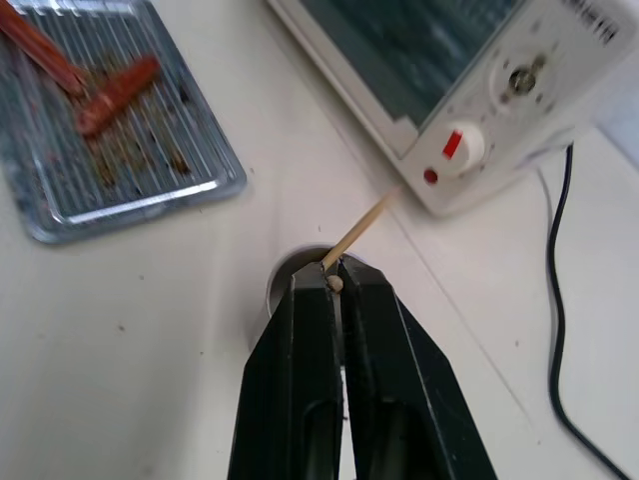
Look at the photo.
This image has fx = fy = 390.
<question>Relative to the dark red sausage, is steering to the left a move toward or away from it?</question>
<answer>Toward.</answer>
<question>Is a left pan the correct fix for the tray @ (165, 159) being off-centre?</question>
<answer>Yes.</answer>
